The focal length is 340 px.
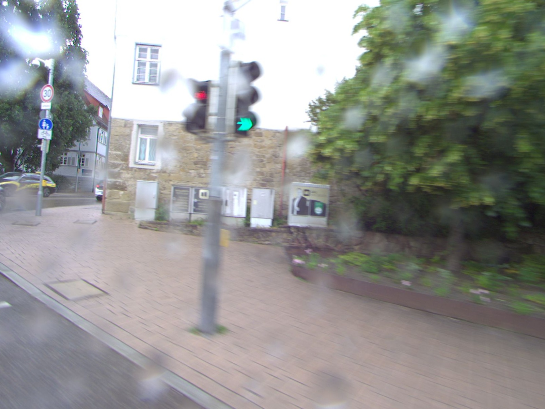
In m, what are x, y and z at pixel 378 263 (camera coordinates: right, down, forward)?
(2.14, 1.16, 6.87)

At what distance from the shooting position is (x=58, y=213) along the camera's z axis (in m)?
12.0

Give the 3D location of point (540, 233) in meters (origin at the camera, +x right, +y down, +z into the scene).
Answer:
(10.29, 1.07, 13.26)

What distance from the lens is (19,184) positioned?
64.3 ft

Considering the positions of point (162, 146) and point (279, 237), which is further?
point (162, 146)

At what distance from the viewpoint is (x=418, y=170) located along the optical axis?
6130mm

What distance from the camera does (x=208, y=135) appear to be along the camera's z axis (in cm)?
376

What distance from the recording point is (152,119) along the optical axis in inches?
519

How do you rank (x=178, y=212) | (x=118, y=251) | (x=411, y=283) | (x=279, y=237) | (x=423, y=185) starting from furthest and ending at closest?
(x=178, y=212) → (x=279, y=237) → (x=118, y=251) → (x=411, y=283) → (x=423, y=185)

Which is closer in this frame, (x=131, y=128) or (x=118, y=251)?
(x=118, y=251)

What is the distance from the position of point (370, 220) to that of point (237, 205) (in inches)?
188

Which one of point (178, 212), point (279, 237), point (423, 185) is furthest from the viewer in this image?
point (178, 212)

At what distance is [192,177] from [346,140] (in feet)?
27.7

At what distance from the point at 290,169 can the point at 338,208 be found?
2505mm

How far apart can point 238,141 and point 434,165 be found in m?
3.71

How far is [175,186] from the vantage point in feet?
40.9

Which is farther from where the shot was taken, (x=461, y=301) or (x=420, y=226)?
(x=420, y=226)

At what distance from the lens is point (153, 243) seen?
337 inches

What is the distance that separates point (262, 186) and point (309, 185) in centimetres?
199

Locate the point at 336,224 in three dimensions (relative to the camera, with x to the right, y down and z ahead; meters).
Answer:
(2.39, 0.72, 12.68)

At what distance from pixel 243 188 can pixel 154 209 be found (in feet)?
11.2

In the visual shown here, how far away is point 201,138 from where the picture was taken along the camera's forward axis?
3994 mm

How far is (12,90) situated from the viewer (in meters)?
25.3
